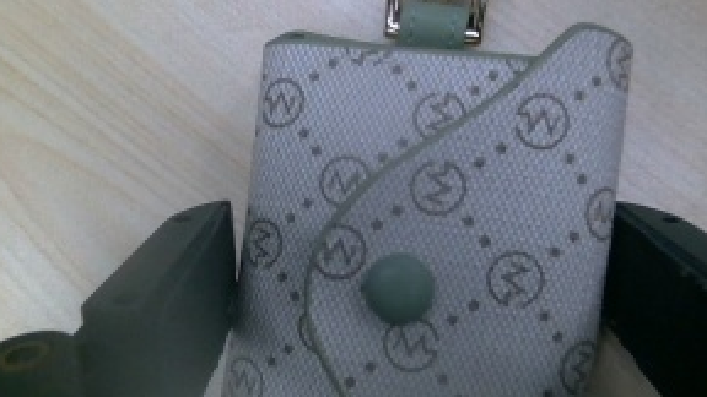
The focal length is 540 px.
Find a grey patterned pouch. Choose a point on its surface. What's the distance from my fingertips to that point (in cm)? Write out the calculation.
Where the fingertips would meet: at (412, 231), depth ≈ 11.2 cm
Grey patterned pouch: at (438, 153), depth ≈ 8.1 cm
Forward = object depth − fingertip depth = 8.1 − 11.2 = -3.1 cm
Right of the fingertips ≈ 0.2 cm
Down from the fingertips ≈ -1.4 cm
Total distance = √(forward² + right² + down²) = √((-3.1)² + 0.2² + (-1.4)²) = 3.4 cm
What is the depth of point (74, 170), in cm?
11.9
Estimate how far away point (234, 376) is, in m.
0.090
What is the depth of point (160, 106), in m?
0.117
